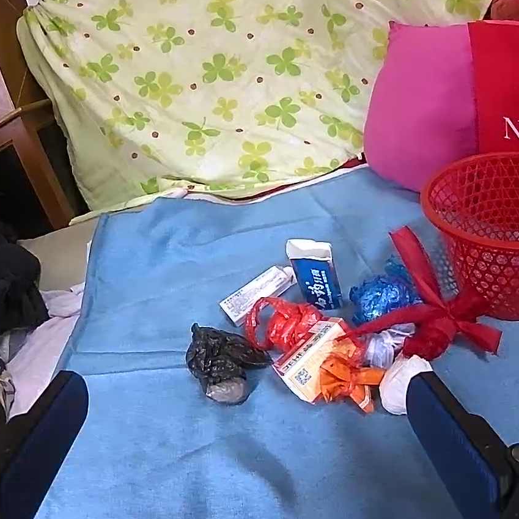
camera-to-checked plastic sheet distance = not in view
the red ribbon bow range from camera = 36.2 cm
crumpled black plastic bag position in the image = [218, 360]
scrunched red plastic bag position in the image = [281, 321]
